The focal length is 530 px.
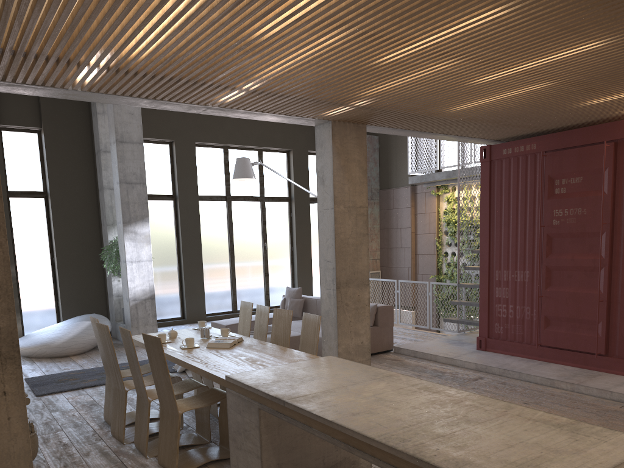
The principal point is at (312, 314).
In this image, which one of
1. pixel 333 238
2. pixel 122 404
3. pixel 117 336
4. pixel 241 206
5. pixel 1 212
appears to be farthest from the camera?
pixel 241 206

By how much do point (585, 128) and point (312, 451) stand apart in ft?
18.0

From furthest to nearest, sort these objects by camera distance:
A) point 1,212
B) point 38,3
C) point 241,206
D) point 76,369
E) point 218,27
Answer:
1. point 241,206
2. point 76,369
3. point 218,27
4. point 38,3
5. point 1,212

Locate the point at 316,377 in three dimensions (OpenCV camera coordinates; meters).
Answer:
(0.03, 0.46, 3.92)

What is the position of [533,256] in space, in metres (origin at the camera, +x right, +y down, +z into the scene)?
(3.11, -0.81, 7.50)

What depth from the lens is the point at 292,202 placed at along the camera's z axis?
1434cm

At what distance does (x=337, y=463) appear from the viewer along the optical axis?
4131 millimetres

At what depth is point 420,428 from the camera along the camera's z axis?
2.82 m

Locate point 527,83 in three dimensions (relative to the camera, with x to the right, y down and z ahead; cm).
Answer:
(196, -210, 486)

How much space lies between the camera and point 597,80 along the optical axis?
4871mm

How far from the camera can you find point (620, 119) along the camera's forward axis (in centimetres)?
665

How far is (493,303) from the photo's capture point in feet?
26.7

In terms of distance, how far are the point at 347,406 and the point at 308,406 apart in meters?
0.23

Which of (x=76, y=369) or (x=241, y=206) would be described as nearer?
(x=76, y=369)

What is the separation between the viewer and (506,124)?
6664 mm

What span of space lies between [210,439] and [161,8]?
3.64 metres

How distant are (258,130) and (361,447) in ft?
39.4

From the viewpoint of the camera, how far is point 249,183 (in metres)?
13.7

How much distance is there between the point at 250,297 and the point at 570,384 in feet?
29.6

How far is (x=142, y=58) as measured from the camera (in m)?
3.90

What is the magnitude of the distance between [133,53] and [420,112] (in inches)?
127

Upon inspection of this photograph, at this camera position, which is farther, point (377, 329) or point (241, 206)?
point (241, 206)

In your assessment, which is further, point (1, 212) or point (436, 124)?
point (436, 124)
